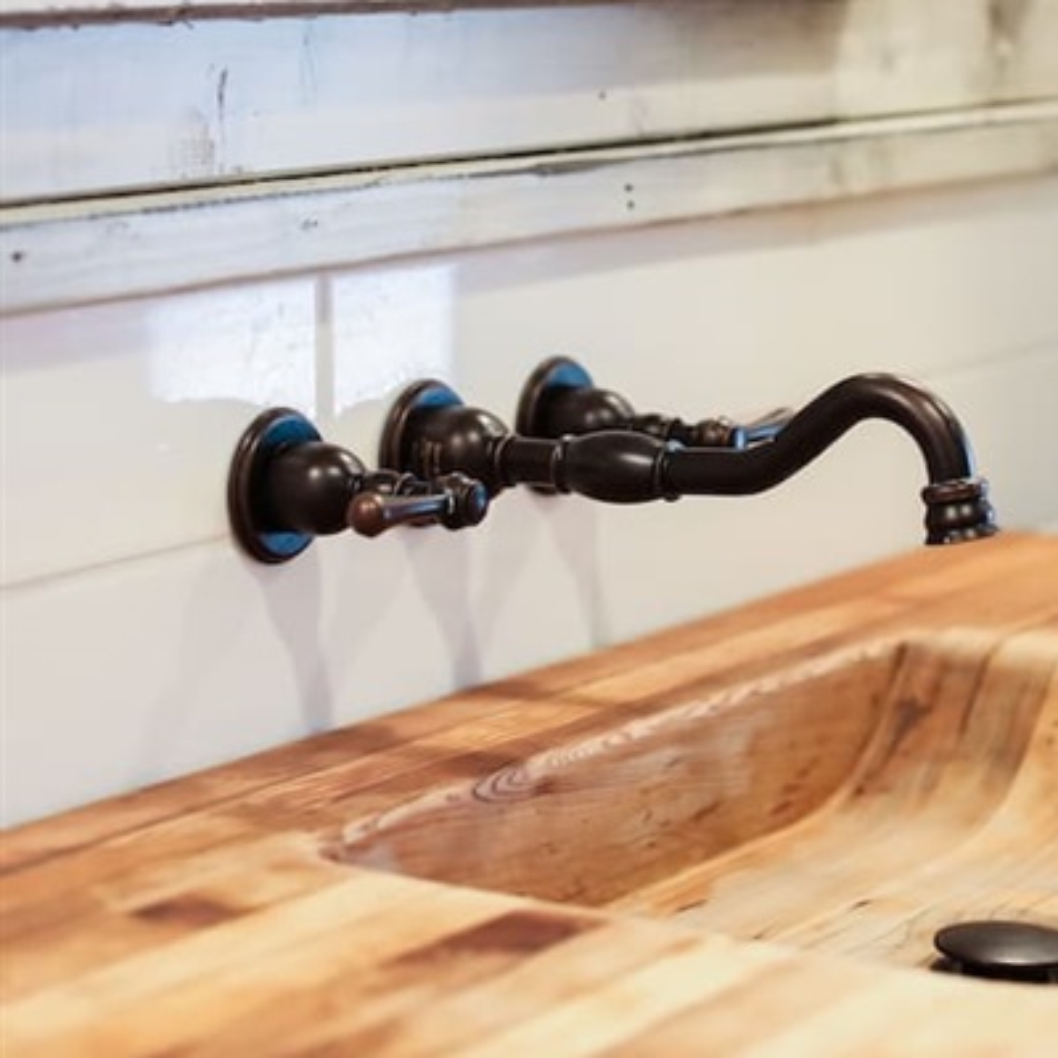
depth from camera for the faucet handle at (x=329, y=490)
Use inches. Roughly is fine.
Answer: 70 in from the camera.
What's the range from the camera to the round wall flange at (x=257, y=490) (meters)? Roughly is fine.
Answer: Somewhere near 1.79 m.
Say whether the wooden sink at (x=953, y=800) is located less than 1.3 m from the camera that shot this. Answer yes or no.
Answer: No
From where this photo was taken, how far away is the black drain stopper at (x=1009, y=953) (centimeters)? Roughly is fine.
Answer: That's 180 cm.
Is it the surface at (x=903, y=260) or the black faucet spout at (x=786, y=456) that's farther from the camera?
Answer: The surface at (x=903, y=260) is further away.
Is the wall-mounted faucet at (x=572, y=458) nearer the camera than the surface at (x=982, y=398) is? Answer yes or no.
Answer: Yes
